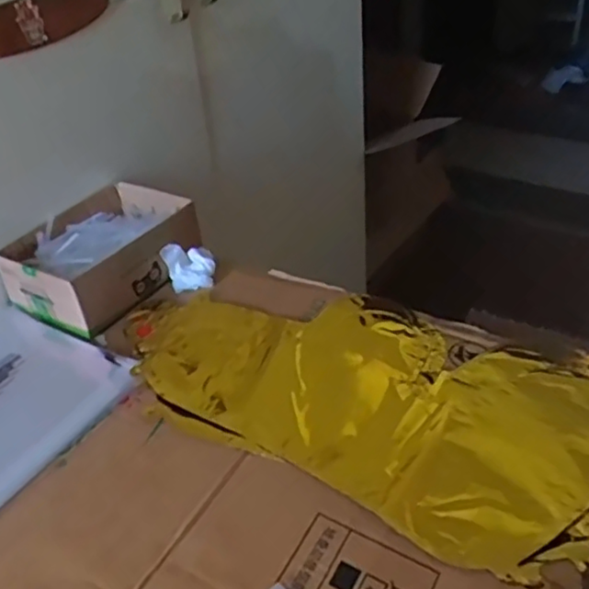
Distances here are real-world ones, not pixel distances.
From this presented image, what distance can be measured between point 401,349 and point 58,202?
1.475 ft

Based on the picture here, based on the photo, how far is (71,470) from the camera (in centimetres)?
52.3

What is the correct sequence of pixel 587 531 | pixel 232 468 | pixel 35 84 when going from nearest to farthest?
1. pixel 587 531
2. pixel 232 468
3. pixel 35 84

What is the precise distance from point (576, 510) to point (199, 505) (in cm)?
27.1

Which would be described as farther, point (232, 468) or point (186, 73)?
point (186, 73)

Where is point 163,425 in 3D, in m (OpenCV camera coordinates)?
(-0.111, 0.110, 0.556)

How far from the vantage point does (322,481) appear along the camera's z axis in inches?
19.82

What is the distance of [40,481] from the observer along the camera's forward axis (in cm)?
51.2

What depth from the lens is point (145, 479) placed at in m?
0.518

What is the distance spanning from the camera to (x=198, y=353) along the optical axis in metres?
0.623

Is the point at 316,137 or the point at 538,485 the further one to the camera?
the point at 316,137

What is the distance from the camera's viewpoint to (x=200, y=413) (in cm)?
56.2

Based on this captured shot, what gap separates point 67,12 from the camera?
664mm

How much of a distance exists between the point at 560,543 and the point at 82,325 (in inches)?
17.82

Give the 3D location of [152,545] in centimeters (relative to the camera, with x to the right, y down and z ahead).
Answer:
(-10.0, 17.5, 46.9)

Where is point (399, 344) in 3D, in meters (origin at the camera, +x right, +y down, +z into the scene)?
(0.099, 0.046, 0.628)

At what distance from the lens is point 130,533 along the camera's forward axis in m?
0.480

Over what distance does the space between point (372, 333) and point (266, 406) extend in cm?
13.9

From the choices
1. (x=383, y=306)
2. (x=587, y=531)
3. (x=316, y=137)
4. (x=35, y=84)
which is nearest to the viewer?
(x=587, y=531)

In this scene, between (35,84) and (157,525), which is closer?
(157,525)

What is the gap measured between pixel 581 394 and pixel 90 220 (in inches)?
21.51

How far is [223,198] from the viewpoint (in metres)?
1.362

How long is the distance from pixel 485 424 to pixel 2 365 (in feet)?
1.470
